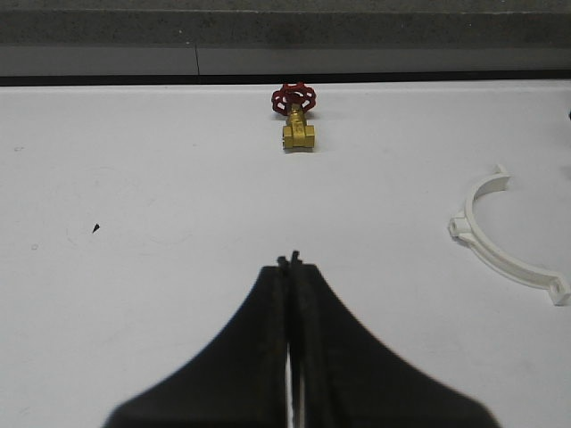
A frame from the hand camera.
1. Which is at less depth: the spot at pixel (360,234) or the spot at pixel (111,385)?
The spot at pixel (111,385)
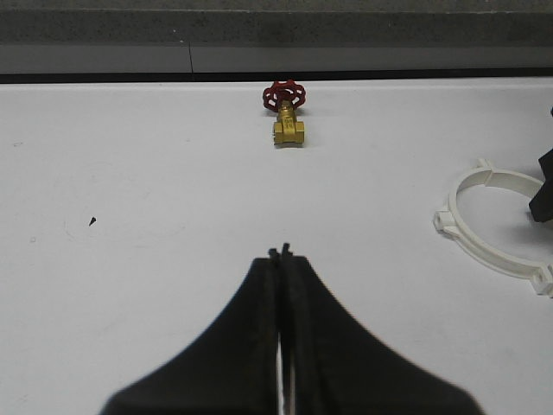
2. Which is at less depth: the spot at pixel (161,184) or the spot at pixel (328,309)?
The spot at pixel (328,309)
